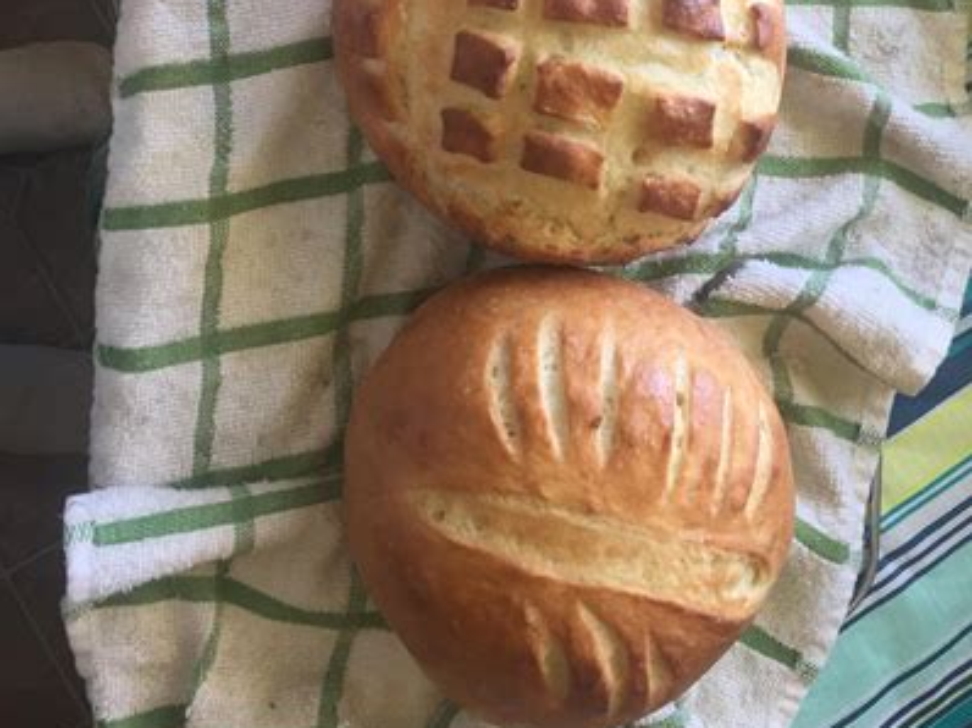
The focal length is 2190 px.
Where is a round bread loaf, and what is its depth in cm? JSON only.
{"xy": [565, 494], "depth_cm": 94.4}
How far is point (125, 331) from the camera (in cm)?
101.6
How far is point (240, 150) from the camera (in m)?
1.028
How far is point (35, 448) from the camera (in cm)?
134.6
